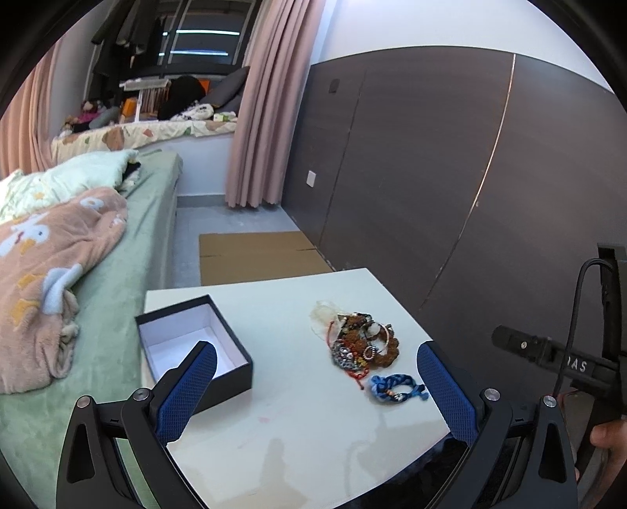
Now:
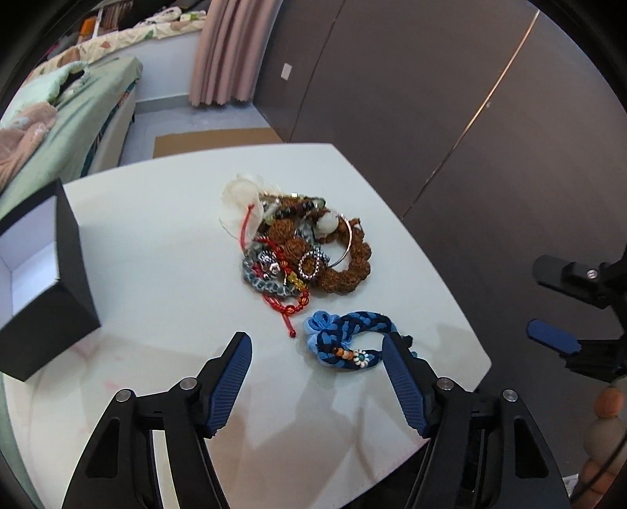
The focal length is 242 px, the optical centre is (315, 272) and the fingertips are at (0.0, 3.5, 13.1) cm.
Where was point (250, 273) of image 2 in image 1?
[338, 359]
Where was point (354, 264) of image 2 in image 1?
[390, 350]
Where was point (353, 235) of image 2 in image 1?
[389, 334]
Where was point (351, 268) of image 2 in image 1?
[389, 352]
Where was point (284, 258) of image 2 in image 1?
[355, 350]
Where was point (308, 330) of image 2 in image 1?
[371, 384]
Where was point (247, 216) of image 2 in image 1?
[329, 327]
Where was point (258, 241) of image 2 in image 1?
[338, 342]
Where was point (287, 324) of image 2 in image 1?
[358, 383]
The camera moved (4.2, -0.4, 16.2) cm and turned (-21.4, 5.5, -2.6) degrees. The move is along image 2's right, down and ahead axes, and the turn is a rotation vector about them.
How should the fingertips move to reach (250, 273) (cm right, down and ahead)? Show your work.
Match in image 1: (338, 359)
Lens distortion: small
Without the rotation = (338, 359) rotated by (21.4, -5.5, 2.6) degrees = (312, 265)
Disparity in x = 312 - 250 = 62 px
Pixels from centre = 312 - 315 = -3 px
Depth = (focal length × move right - pixels from centre × move ahead) / disparity = (242 × 4.2 - (-3) × 16.2) / 62 = (1016.4 - (-48.6)) / 62 = 1065 / 62 = 17.2 cm
Right of the camera = (x - centre x) × depth / focal length = (250 - 315) × 17.2 / 242 = -4.6 cm
Down from the camera = (y - centre y) × depth / focal length = (273 - 272) × 17.2 / 242 = 0.1 cm
From the fingertips = (right, down, depth) - fingertips = (-4.6, 0.1, 17.2) - (0.0, 3.5, 13.1) = (-4.6, -3.4, 4.1) cm
Between the fingers? no
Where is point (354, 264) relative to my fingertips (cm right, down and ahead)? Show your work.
Match in image 1: (390, 350)
Lens distortion: small
Without the rotation = (390, 350) rotated by (21.4, -5.5, 2.6) degrees = (361, 259)
Disparity in x = 361 - 354 = 7 px, too small to triangulate
Depth ≈ 19.7 cm
Right of the camera = (x - centre x) × depth / focal length = (354 - 315) × 19.7 / 242 = 3.2 cm
Down from the camera = (y - centre y) × depth / focal length = (264 - 272) × 19.7 / 242 = -0.7 cm
From the fingertips = (right, down, depth) - fingertips = (3.2, -0.7, 19.7) - (0.0, 3.5, 13.1) = (3.2, -4.2, 6.6) cm
Between the fingers? no
